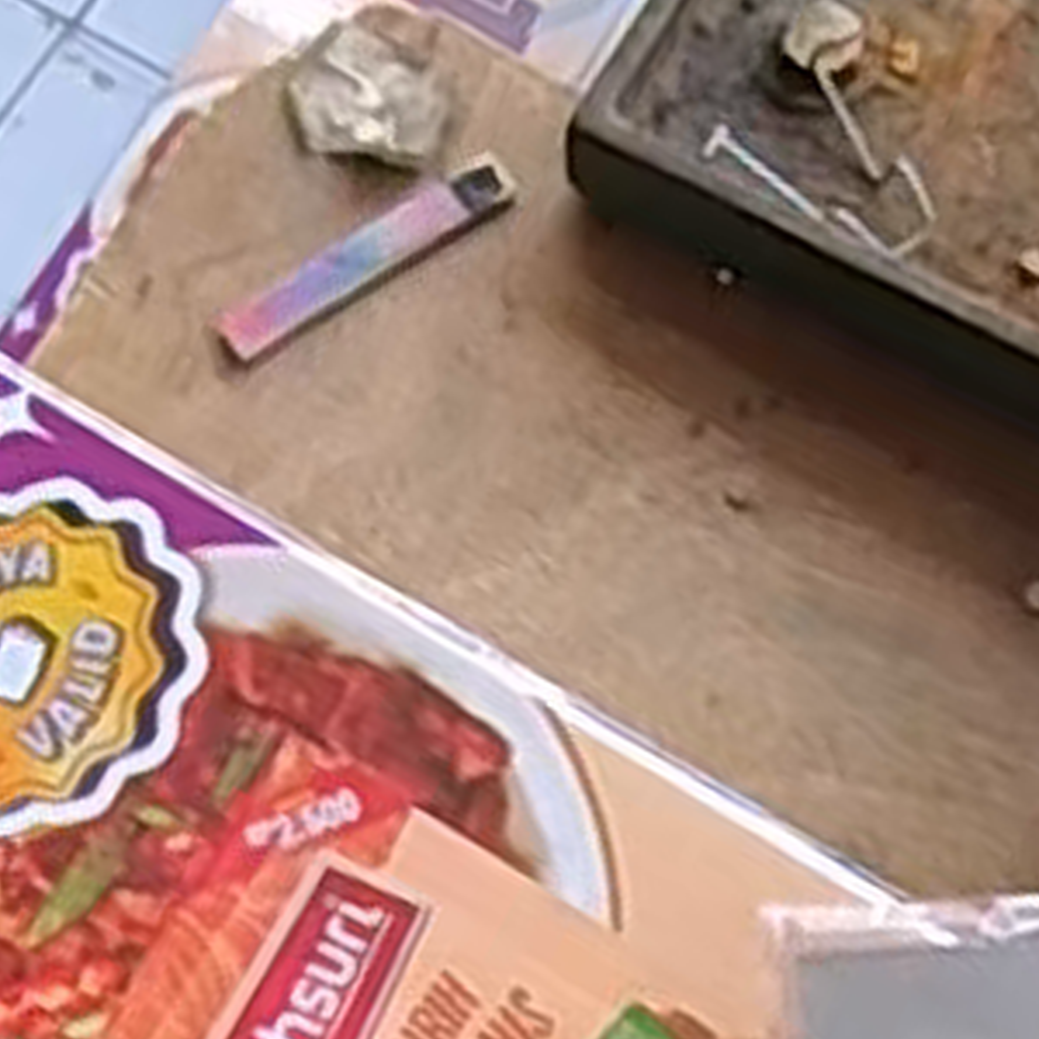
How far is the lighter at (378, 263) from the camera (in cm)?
38.9
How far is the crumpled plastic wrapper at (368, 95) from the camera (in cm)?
39.0
